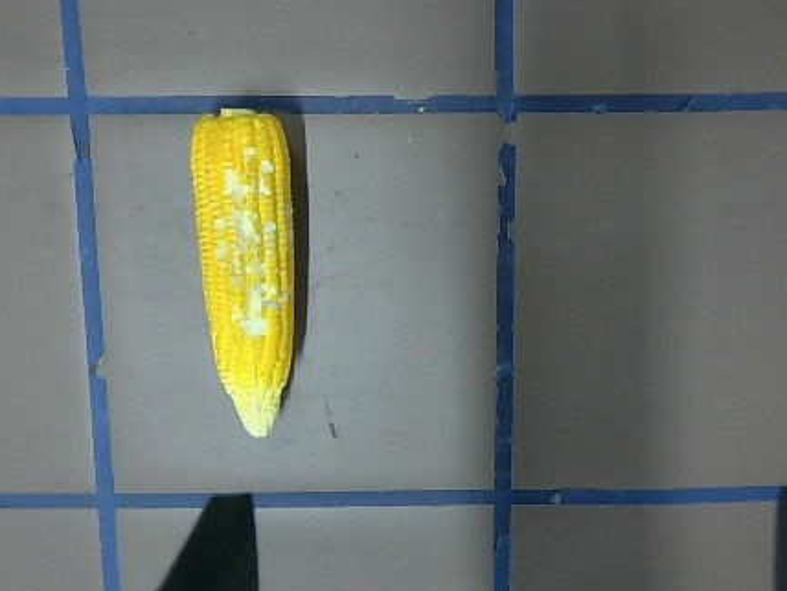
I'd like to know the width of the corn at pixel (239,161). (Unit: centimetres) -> Approx. 4.8 centimetres
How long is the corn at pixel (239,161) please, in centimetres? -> Approx. 18.2 centimetres
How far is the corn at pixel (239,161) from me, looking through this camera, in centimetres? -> Approx. 43.4 centimetres
